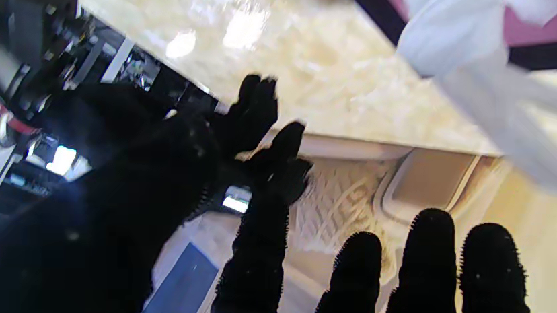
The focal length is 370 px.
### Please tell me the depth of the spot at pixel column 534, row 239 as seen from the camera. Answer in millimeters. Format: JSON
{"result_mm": 355}

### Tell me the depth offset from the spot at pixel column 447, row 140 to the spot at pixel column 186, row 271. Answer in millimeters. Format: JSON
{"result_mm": 290}

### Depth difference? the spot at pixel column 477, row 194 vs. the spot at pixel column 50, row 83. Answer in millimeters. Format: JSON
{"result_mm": 181}

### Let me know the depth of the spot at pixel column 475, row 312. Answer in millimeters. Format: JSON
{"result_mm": 101}

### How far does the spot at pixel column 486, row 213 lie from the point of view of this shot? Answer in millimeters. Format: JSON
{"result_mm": 400}

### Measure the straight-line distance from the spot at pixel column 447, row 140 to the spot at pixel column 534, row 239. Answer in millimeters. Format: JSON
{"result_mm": 146}

